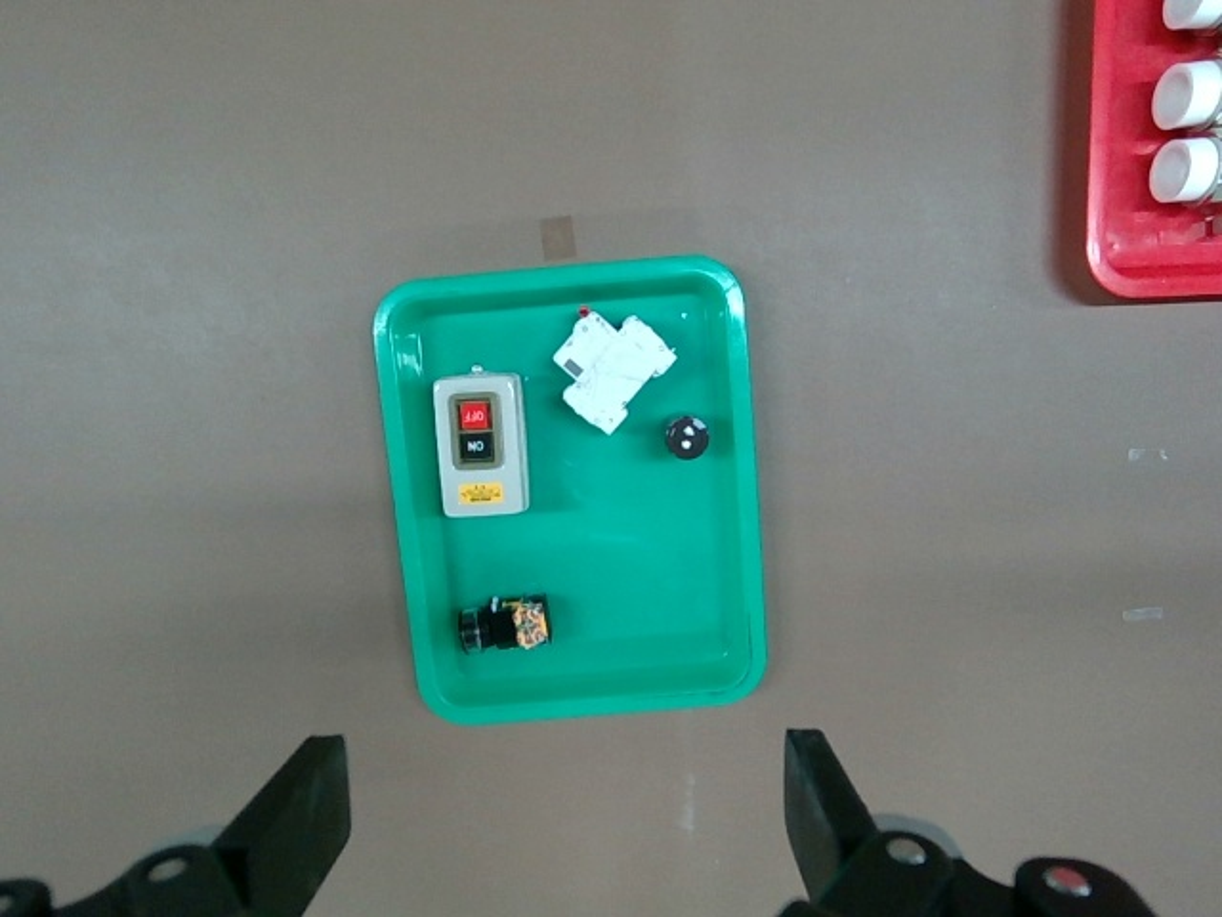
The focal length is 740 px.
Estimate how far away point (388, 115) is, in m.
0.529
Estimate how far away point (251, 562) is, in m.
0.574
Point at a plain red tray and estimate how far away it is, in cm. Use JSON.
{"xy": [1152, 249], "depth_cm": 54.3}
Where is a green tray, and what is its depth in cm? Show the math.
Position in the image: (638, 539)
Endpoints: (554, 268), (591, 714)
Span in the image = √((591 - 554)² + (714 - 268)²) = 448 px
Physical span ≈ 33.1 cm
Depth = focal length · physical span / span in the image = 740 · 33.1 / 448 = 54.7 cm
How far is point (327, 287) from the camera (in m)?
0.545
